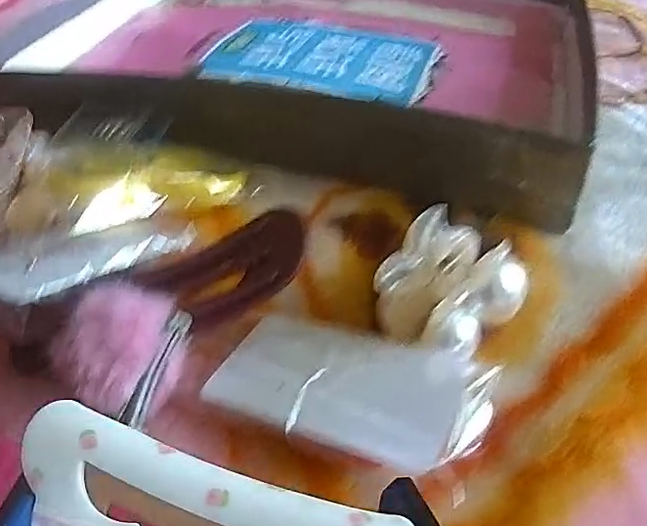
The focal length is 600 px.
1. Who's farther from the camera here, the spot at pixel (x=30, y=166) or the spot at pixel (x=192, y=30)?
The spot at pixel (x=192, y=30).
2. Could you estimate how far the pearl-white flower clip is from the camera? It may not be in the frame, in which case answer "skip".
About 17.5 centimetres.
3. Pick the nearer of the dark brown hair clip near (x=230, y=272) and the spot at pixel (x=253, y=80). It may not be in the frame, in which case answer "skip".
The dark brown hair clip near (x=230, y=272).
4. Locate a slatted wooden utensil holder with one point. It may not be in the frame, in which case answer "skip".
skip
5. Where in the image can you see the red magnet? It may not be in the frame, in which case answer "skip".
skip
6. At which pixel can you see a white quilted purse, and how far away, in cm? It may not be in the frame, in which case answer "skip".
skip
